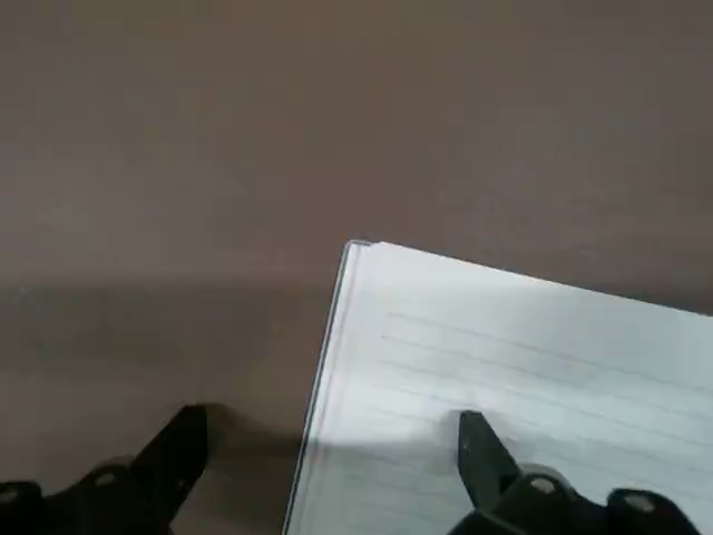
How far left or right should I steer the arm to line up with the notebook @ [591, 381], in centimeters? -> Approximately 8 cm to the right.
